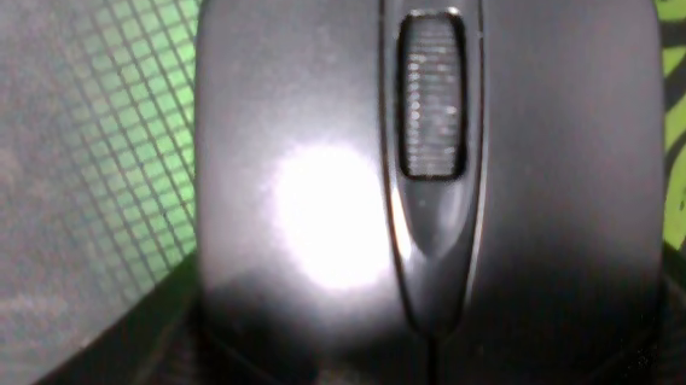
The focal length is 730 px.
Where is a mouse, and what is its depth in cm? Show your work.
Pixel: (428, 109)
Edges: (195, 129), (662, 129)
Size in pixels = 662 - 195 = 467 px
True size: about 6.0 cm
Depth = focal length * true size / size in pixels = 730 * 6.0 / 467 = 9.4 cm
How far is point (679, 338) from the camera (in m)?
0.089
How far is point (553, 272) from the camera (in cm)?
9.1
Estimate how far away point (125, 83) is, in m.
0.132
